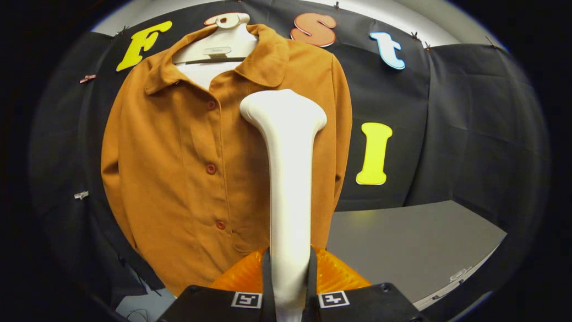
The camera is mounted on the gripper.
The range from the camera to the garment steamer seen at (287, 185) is 12.0 cm.
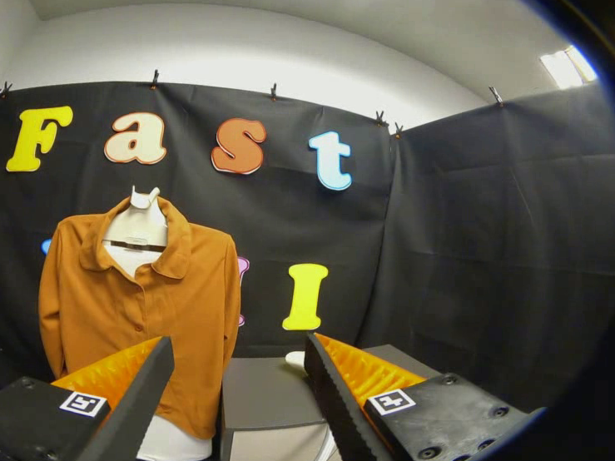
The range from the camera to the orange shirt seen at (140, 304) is 44.5 cm.
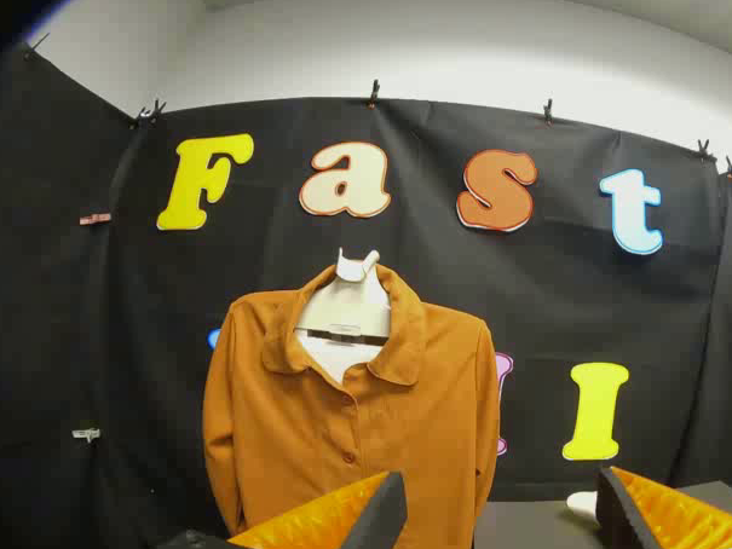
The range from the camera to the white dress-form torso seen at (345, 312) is 56.5 cm.
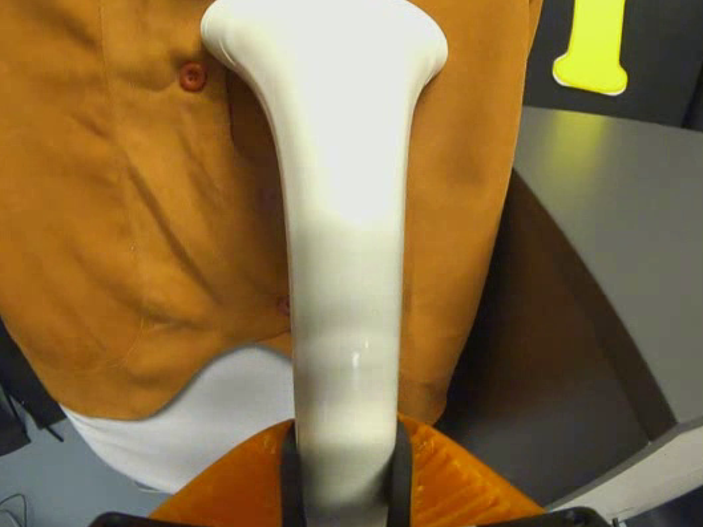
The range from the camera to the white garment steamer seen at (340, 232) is 12.1 cm.
